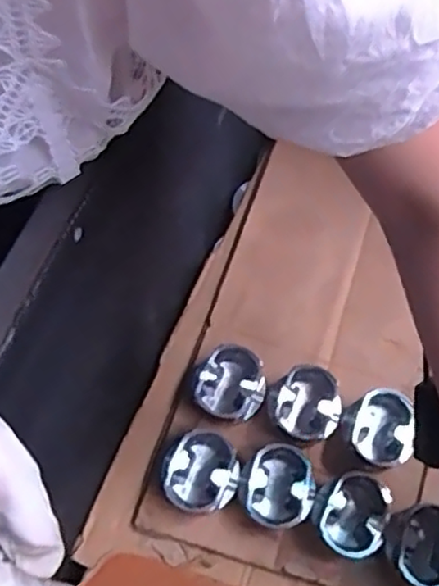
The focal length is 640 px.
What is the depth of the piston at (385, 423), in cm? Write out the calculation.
Edge pixels: (381, 387), (381, 468)
Physical size ≈ 8.4 cm
Size in the image = 468 - 387 = 81 px
Depth = focal length · physical size / size in the image = 640 · 8.4 / 81 = 66.4 cm
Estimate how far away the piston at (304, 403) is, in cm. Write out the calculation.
Edge pixels: (305, 364), (305, 442)
Physical size ≈ 8.2 cm
Size in the image = 442 - 364 = 78 px
Depth = focal length · physical size / size in the image = 640 · 8.2 / 78 = 67.3 cm
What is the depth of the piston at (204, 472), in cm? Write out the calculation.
Edge pixels: (198, 429), (198, 513)
Physical size ≈ 8.3 cm
Size in the image = 513 - 429 = 84 px
Depth = focal length · physical size / size in the image = 640 · 8.3 / 84 = 63.2 cm
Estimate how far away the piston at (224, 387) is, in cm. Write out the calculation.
Edge pixels: (228, 344), (228, 421)
Physical size ≈ 8.0 cm
Size in the image = 421 - 344 = 77 px
Depth = focal length · physical size / size in the image = 640 · 8.0 / 77 = 66.5 cm
